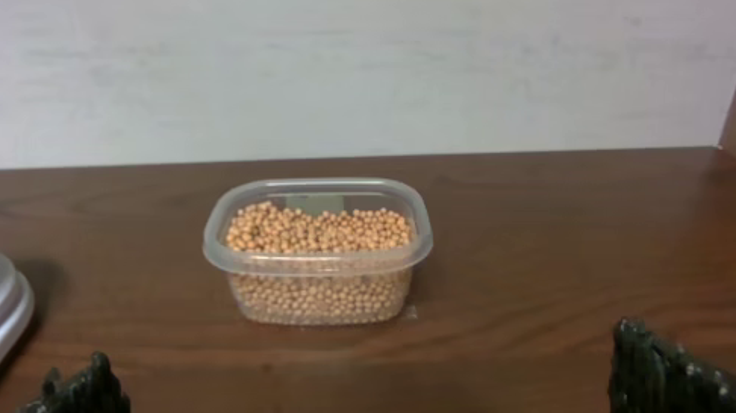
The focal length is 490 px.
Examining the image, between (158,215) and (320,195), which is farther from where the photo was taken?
(158,215)

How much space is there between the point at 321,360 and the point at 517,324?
148 mm

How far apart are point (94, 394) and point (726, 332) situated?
1.385 feet

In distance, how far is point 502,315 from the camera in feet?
1.240

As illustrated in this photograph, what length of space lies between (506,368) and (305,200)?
0.200m

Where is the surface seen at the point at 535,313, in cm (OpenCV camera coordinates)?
(12.8, 8.3, 38.0)

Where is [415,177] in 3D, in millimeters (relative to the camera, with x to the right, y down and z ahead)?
(56, -34, 590)

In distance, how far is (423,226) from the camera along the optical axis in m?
0.351

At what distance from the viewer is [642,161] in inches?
25.12

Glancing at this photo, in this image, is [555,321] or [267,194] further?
[267,194]

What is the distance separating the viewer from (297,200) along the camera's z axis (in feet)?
1.341

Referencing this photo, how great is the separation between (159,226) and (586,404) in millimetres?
405

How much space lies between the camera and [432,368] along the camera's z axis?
1.087ft

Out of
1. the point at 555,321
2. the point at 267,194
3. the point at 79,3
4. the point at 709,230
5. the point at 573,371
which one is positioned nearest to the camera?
the point at 573,371

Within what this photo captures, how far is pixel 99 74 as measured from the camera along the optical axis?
56.5cm

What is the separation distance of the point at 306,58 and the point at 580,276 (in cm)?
37.6

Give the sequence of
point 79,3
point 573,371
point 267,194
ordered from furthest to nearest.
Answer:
point 79,3 > point 267,194 > point 573,371

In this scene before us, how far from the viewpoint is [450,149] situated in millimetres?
643

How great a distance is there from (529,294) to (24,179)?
58.9 centimetres

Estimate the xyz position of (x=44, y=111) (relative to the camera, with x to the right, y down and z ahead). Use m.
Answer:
(-0.393, -0.116, 0.581)

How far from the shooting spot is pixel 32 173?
600 millimetres

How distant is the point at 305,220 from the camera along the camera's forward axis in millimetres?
402
